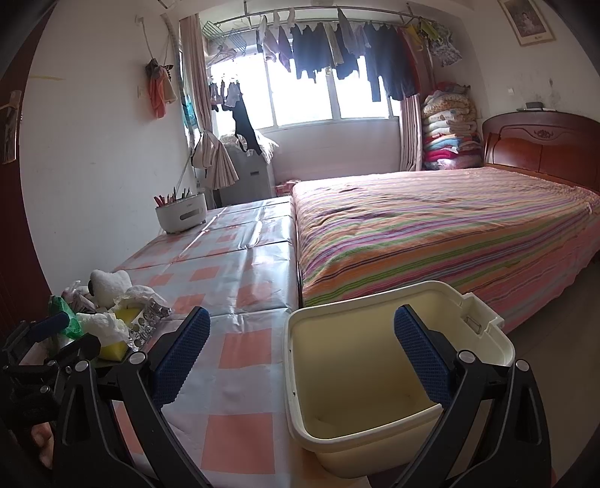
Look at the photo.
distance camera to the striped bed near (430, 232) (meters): 0.4
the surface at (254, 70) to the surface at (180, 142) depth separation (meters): 0.8
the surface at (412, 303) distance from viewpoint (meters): 0.3
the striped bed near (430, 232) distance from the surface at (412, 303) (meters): 0.2
